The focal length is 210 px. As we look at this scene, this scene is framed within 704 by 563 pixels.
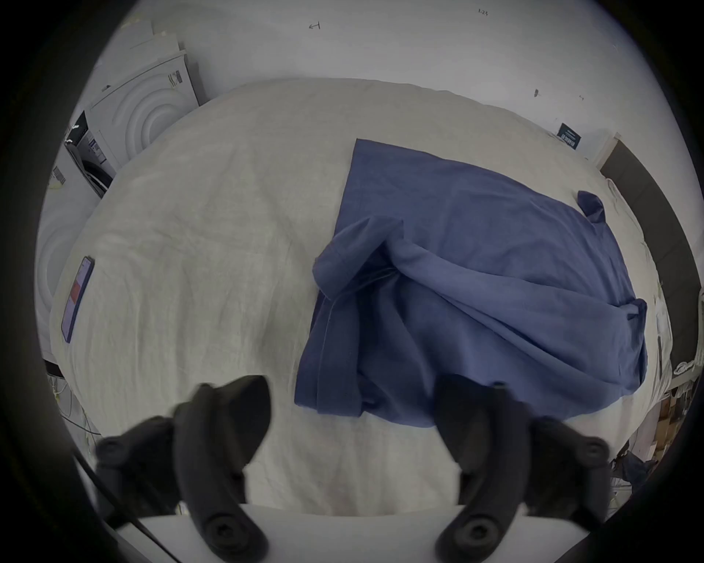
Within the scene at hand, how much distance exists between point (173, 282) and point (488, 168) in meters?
0.437

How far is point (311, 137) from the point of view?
0.257m

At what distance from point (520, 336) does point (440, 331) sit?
0.081 metres

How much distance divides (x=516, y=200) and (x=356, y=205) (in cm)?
21.7

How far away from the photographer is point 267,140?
0.259 meters

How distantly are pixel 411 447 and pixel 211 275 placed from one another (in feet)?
0.701

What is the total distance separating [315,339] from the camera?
5.40 inches

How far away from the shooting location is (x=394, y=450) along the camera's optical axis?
11.0 cm

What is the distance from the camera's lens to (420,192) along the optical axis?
0.201m

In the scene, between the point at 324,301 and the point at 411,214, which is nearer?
the point at 324,301

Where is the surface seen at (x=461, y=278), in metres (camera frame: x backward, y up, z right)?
(-0.146, 0.003, 0.083)

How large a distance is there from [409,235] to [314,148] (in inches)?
7.33

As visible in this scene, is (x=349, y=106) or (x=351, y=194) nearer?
(x=351, y=194)

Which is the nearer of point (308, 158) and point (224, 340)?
point (224, 340)

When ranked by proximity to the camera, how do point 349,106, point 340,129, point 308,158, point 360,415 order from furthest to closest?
point 349,106 → point 340,129 → point 308,158 → point 360,415

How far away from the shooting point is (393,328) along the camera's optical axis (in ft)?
0.465

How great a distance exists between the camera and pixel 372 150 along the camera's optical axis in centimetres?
23.6

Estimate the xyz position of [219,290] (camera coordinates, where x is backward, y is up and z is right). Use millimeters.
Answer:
(-156, -7, -114)

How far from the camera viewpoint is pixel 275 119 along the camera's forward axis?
0.298 meters

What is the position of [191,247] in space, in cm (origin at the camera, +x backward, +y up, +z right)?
(-17.4, 3.7, -16.9)

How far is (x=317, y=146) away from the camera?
245mm

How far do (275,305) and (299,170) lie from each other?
0.543 feet

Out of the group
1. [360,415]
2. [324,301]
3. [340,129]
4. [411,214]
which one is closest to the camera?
[360,415]
